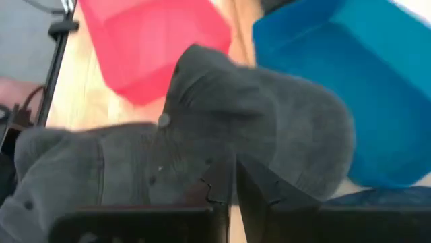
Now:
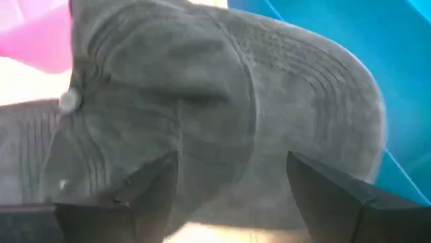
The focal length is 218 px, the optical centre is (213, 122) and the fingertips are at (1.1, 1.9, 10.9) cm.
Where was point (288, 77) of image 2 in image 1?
[295, 106]
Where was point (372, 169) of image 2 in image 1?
[348, 159]
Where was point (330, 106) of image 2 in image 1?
[321, 123]
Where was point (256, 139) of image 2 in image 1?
[277, 140]
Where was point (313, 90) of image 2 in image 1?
[310, 112]
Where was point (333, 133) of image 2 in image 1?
[323, 137]
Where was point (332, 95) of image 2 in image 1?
[322, 116]
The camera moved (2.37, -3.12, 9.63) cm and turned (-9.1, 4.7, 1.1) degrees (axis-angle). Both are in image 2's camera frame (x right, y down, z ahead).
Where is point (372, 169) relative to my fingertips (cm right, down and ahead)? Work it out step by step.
Match in image 1: (348, 159)
Lens distortion: small
Without the rotation = (348, 159) rotated by (9.1, -4.7, -1.1) degrees = (323, 121)
Disparity in x = 323 − 372 = -49 px
Pixels from centre = 323 − 213 = 110 px
Depth = (focal length × move right − pixels from centre × move ahead) ÷ disparity = (218 × 2.37 − 110 × 9.63) ÷ (-49) = (516.66 − 1059.3) ÷ (-49) = -542.64 ÷ (-49) = 11.1 cm
Right of the camera = (x − centre x) × depth ÷ focal length = (372 − 213) × 11.1 ÷ 218 = 8.1 cm
Down from the camera = (y − centre y) × depth ÷ focal length = (169 − 122) × 11.1 ÷ 218 = 2.4 cm
Offset = (right, down, depth) − fingertips = (8.1, 2.4, 11.1) − (1.1, 1.9, 10.9) = (7.0, 0.5, 0.2) cm
Between the fingers? no
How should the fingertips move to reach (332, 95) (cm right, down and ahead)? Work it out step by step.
Match in image 1: (322, 116)
Lens distortion: small
Without the rotation = (322, 116) rotated by (9.1, -4.7, -1.1) degrees = (302, 80)
Disparity in x = 302 − 332 = -30 px
Pixels from centre = 302 − 213 = 89 px
Depth = (focal length × move right − pixels from centre × move ahead) ÷ disparity = (218 × 2.37 − 89 × 9.63) ÷ (-30) = (516.66 − 857.07) ÷ (-30) = -340.41 ÷ (-30) = 11.3 cm
Right of the camera = (x − centre x) × depth ÷ focal length = (332 − 213) × 11.3 ÷ 218 = 6.2 cm
Down from the camera = (y − centre y) × depth ÷ focal length = (95 − 122) × 11.3 ÷ 218 = -1.4 cm
Offset = (right, down, depth) − fingertips = (6.2, -1.4, 11.3) − (1.1, 1.9, 10.9) = (5.1, -3.3, 0.4) cm
Between the fingers? no
